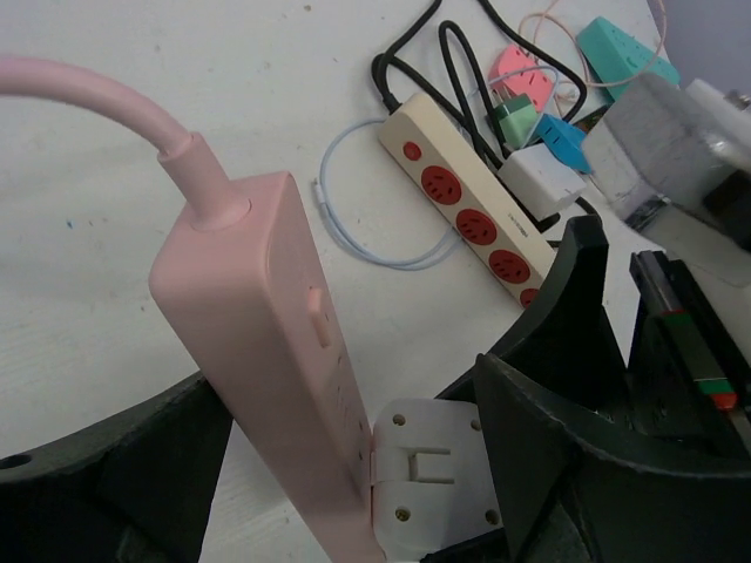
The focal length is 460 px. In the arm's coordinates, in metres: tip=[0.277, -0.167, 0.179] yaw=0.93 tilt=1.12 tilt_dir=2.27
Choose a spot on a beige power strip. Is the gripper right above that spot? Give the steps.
Beige power strip: pixel (418, 135)
Where the gripper would land: (351, 361)
Error right in the image ≈ 0.101 m
Error up in the image ≈ 0.176 m
Image right, in the arm's axes = (cos(yaw), sin(yaw)) = (cos(0.93), sin(0.93)) = (0.598, 0.802)
Image up, in the arm's axes = (-sin(yaw), cos(yaw)) = (-0.802, 0.598)
Move = error right × image right + error up × image up = 0.101 × (0.598, 0.802) + 0.176 × (-0.802, 0.598) = (-0.081, 0.186) m
Goal = tip + move = (0.277, -0.167) + (-0.081, 0.186) = (0.196, 0.019) m
Length of the move = √((-0.081)² + 0.186²) = 0.203 m
Lined up (within 0.02 m)? 0.203 ≥ 0.02, so no
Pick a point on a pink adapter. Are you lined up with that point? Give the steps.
Pink adapter: pixel (236, 282)
Where the gripper would land: (351, 361)
Error right in the image ≈ -0.045 m
Error up in the image ≈ 0.012 m
Image right, in the arm's axes = (cos(yaw), sin(yaw)) = (cos(0.93), sin(0.93)) = (0.598, 0.802)
Image up, in the arm's axes = (-sin(yaw), cos(yaw)) = (-0.802, 0.598)
Move = error right × image right + error up × image up = -0.045 × (0.598, 0.802) + 0.012 × (-0.802, 0.598) = (-0.037, -0.029) m
Goal = tip + move = (0.277, -0.167) + (-0.037, -0.029) = (0.240, -0.196) m
Length of the move = √((-0.037)² + (-0.029)²) = 0.047 m
Lined up (within 0.02 m)? 0.047 ≥ 0.02, so no
